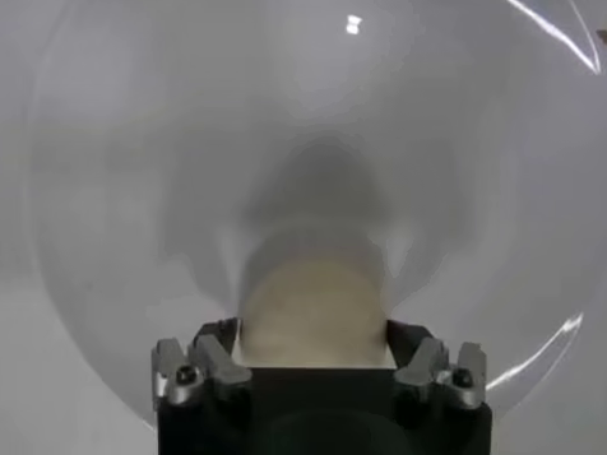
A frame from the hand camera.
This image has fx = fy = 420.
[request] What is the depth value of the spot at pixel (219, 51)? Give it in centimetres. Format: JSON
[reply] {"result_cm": 23.3}
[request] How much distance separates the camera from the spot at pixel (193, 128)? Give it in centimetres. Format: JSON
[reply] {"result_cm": 23.5}
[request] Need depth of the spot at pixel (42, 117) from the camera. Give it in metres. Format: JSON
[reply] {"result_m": 0.215}
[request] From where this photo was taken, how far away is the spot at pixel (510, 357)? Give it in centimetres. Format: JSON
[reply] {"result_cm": 24.8}
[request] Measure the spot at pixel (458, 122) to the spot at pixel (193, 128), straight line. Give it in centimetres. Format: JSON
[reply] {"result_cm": 15.1}
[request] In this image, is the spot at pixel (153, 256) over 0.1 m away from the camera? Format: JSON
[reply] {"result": true}
